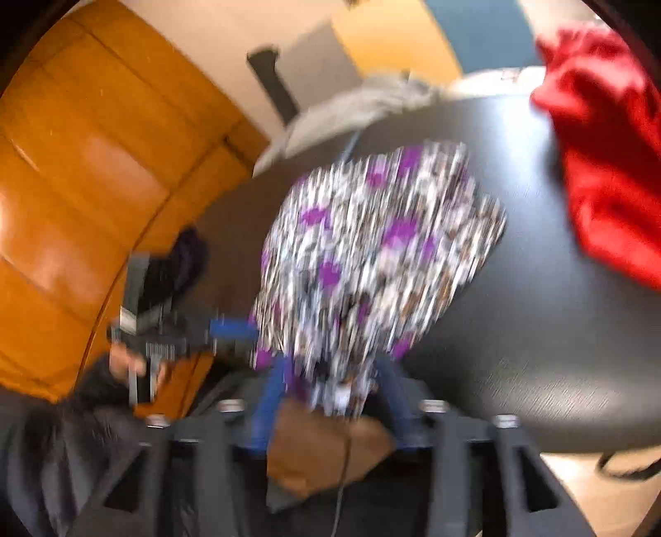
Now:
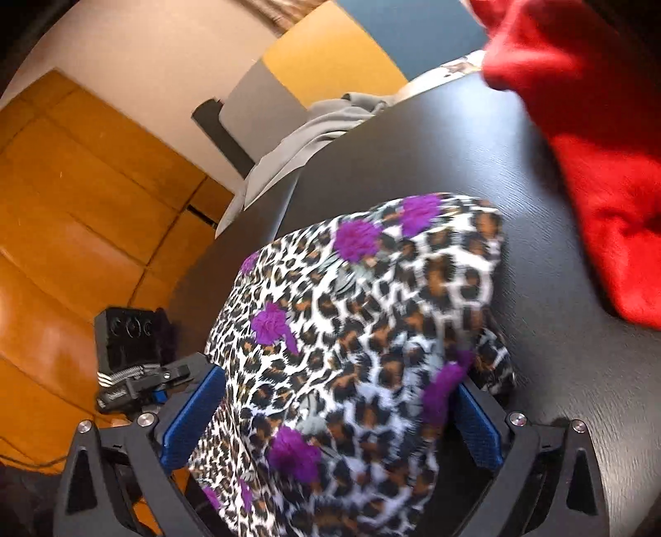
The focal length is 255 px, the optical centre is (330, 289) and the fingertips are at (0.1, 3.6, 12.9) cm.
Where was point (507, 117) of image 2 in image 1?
[537, 130]
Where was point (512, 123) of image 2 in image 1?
[539, 135]
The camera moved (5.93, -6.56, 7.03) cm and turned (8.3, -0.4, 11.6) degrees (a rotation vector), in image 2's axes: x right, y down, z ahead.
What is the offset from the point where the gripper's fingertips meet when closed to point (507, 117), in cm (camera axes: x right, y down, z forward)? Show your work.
In image 1: (537, 130)
Lens distortion: too large to triangulate
Depth: about 14.2 cm
Right of the camera: about 15.4 cm
Down from the camera: about -15.0 cm
From the fingertips = (right, down, depth) - fingertips = (15.4, -15.0, 14.2) - (0.1, 3.6, 12.9) = (15.3, -18.6, 1.3) cm
Between the fingers? no
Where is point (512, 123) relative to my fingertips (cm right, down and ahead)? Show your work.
In image 1: (539, 135)
Lens distortion: too large to triangulate
Depth: about 13.6 cm
Right of the camera: about 15.2 cm
Down from the camera: about -13.8 cm
From the fingertips = (right, down, depth) - fingertips = (15.2, -13.8, 13.6) - (0.1, 3.6, 12.9) = (15.1, -17.4, 0.7) cm
Between the fingers? no
